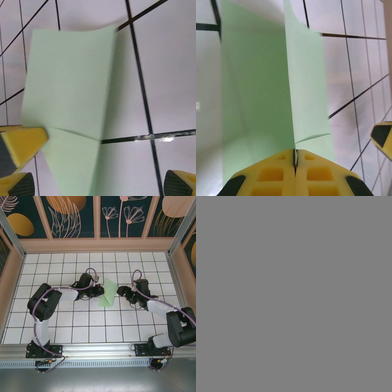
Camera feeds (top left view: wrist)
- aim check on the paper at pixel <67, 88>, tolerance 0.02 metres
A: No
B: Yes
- A
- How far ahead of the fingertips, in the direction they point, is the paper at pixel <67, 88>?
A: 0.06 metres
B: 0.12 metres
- B
